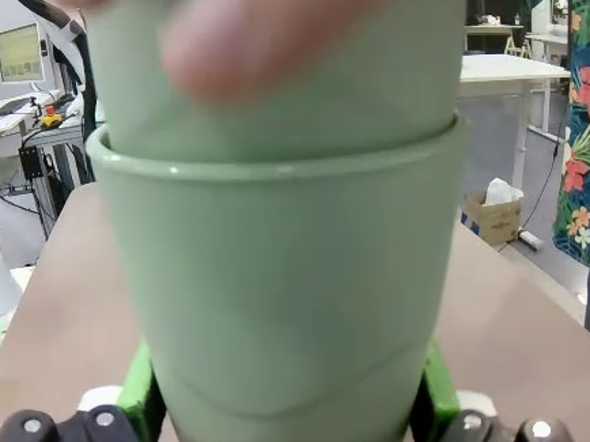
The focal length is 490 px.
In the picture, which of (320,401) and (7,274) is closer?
(320,401)

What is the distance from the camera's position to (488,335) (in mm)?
448

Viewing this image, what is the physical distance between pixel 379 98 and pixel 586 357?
45.1 cm

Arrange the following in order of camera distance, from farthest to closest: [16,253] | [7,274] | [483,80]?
[16,253]
[483,80]
[7,274]

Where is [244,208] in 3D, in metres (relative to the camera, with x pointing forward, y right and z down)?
(0.074, -0.008, -0.002)

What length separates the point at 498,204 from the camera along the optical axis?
2.227 metres

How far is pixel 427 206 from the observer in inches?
3.14

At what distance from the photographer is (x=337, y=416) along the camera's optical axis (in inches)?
3.62

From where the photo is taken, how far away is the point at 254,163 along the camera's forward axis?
2.84 inches

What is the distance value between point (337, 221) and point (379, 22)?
0.101 ft

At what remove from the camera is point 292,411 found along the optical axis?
8.9cm

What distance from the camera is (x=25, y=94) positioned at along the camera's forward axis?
3116mm

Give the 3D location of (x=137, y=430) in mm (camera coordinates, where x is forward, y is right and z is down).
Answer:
(100, -35, 48)

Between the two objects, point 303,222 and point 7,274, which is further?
point 7,274

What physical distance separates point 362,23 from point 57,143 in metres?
2.397

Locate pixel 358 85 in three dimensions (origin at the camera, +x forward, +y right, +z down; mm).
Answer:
(63, 9, -18)

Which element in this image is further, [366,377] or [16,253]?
[16,253]

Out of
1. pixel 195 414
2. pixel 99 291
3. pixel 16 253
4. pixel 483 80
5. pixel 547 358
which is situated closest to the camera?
pixel 195 414

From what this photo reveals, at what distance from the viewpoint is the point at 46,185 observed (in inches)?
90.98

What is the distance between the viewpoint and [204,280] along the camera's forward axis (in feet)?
0.264

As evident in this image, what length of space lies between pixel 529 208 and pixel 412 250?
9.689ft

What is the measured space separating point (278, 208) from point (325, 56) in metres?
0.025
